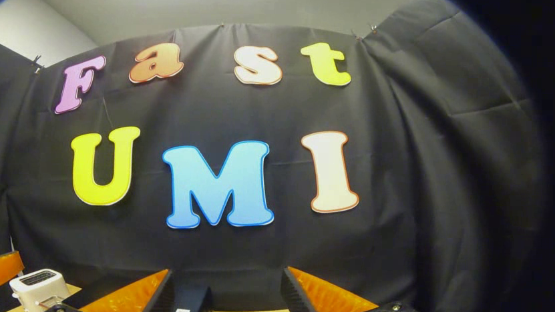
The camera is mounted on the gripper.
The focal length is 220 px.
Comparing how far the spot at (299, 41) and the spot at (270, 141) are from the camera, the farther is the spot at (299, 41).
Going straight from the spot at (192, 81) to the spot at (155, 195) covers 0.49 metres.
The photo places the spot at (192, 81) at a depth of 0.71 metres.
The spot at (307, 54) lies at roughly 0.89 metres from the camera.
From where the picture was taken, the spot at (155, 195) is about 0.57 metres away.
From the viewpoint of this photo, the spot at (257, 156) is 0.67 metres away.
In the real scene, the spot at (270, 141) and the spot at (299, 41) are separated by 0.66 metres, point to point.
